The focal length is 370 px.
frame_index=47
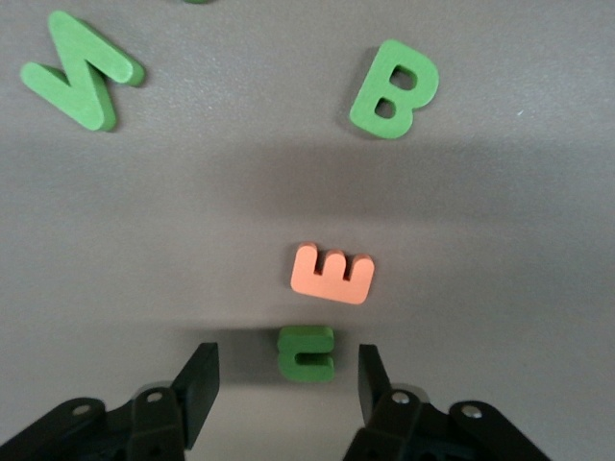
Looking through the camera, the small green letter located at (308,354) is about 0.167 meters away.
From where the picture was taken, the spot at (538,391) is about 0.175 meters away.
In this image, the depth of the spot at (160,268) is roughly 0.157 meters.
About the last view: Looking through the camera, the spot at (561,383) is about 0.174 meters away.
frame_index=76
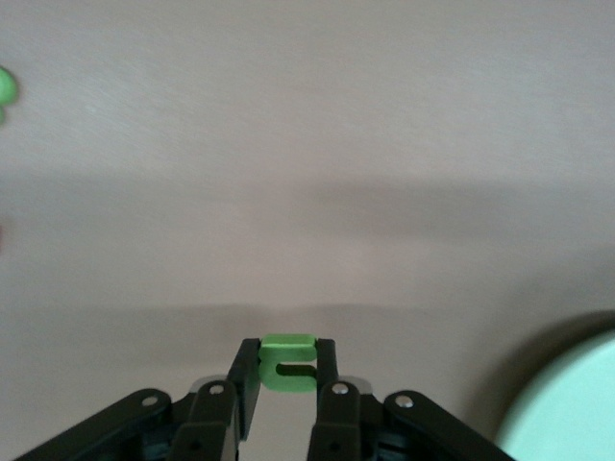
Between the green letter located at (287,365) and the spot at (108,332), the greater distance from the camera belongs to the spot at (108,332).
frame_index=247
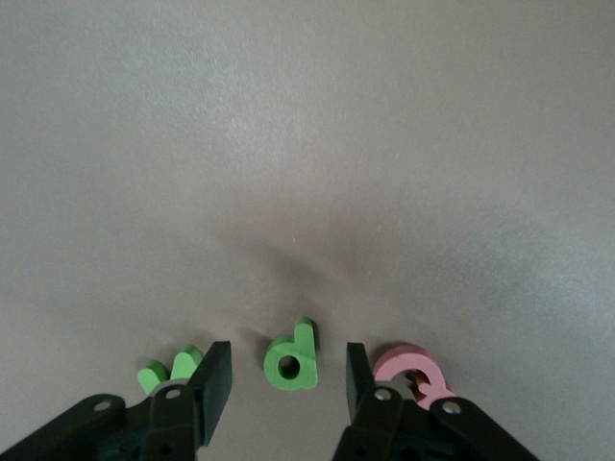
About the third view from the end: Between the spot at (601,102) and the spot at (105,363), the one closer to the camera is the spot at (601,102).
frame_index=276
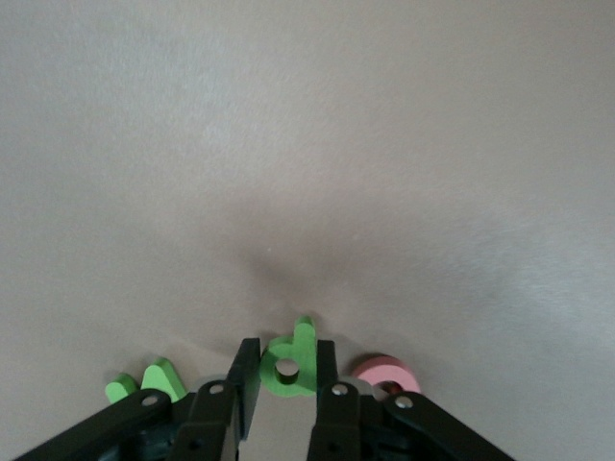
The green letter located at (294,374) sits 0.166 meters from the camera.
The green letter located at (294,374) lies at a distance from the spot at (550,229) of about 0.131 meters.
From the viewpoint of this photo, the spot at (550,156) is 0.159 meters away.
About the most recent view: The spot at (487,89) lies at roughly 0.155 meters from the camera.
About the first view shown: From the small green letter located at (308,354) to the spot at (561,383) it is 0.121 meters.
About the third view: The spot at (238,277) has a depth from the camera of 0.173 meters.
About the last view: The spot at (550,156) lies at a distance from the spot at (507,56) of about 0.046 meters.
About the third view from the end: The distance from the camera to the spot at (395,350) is 0.221 meters.
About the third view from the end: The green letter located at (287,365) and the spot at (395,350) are 0.091 meters apart.
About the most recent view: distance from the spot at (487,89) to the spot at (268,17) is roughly 0.095 meters
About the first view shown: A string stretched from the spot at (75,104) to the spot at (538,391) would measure 0.232 meters.
